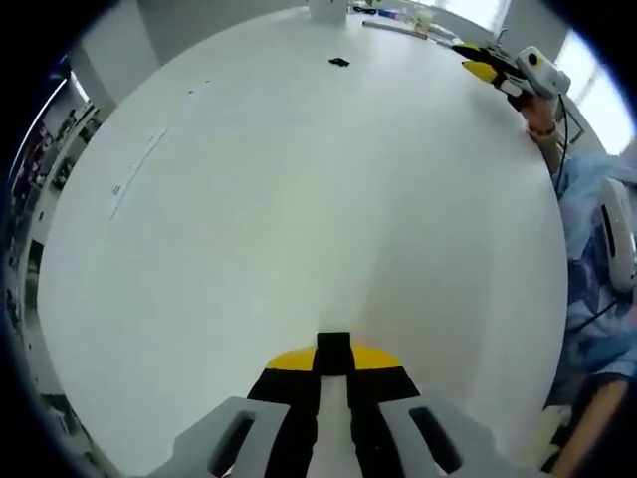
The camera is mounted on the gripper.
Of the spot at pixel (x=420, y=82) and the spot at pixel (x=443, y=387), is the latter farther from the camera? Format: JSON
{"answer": false}

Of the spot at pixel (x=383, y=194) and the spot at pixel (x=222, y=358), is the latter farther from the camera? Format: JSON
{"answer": false}

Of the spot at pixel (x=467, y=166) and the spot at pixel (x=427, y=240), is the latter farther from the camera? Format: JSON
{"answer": false}

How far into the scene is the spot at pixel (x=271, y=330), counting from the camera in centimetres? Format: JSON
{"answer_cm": 12.5}

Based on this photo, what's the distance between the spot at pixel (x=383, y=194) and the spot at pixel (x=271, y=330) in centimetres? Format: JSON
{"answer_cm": 12.6}

